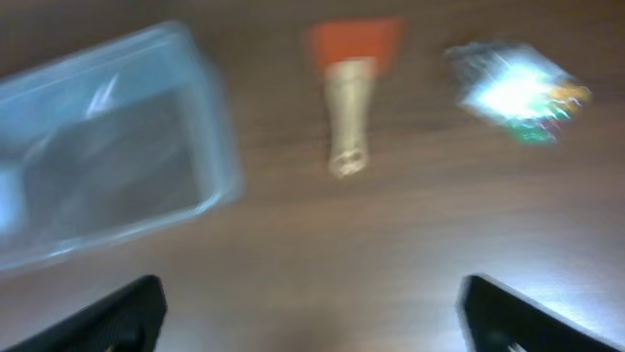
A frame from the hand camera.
(1) depth from camera for the shiny packet located at <513, 93>
Use inches. No need to be exact.
Solution: 13
(2) depth from camera for the scraper located at <349, 88>
Use inches. No need to be exact.
Solution: 15
(3) depth from camera for the spot at <198, 320>
Use inches. No need to be exact.
Solution: 15
(4) depth from camera for the spot at <454, 123>
Use inches. No need to be exact.
Solution: 14
(5) depth from camera for the spot at <224, 163>
Use inches. No need to be exact.
Solution: 16
(6) depth from camera for the spot at <320, 226>
Use inches. No need to be exact.
Solution: 15
(7) depth from camera for the spot at <479, 228>
Use inches. No need to be exact.
Solution: 14
(8) What's the length of the vector from the scraper located at <349, 88> to the shiny packet located at <513, 93>, in inches? No need to be exact.
Solution: 7
